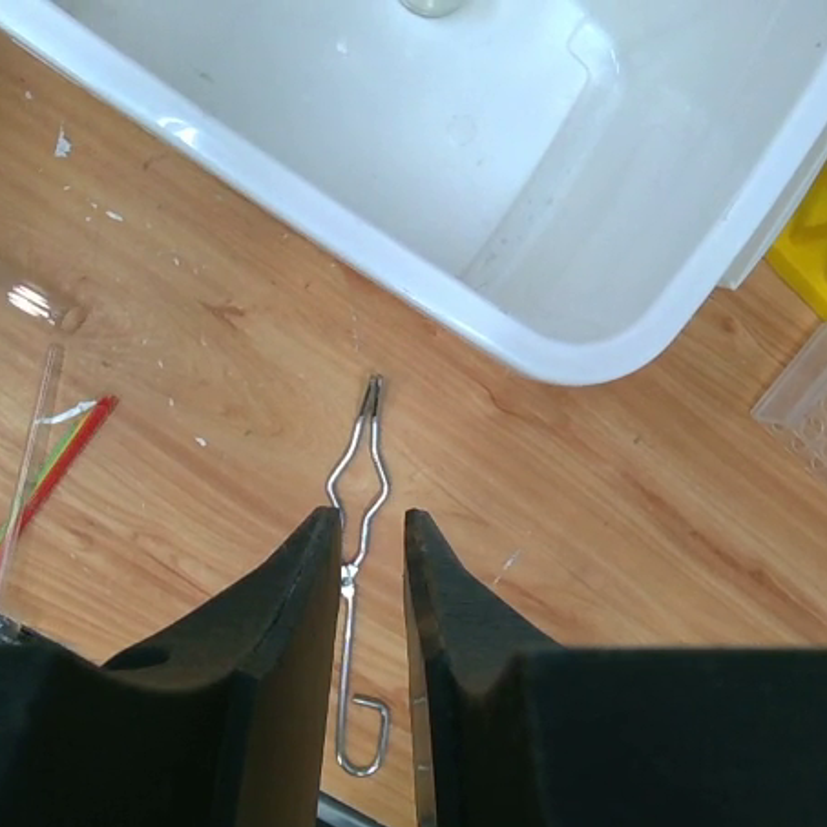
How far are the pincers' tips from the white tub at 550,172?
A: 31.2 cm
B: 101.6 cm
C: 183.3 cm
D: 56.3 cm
A: 31.2 cm
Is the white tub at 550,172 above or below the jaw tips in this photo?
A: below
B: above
B: above
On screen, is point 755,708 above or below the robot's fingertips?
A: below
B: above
A: below
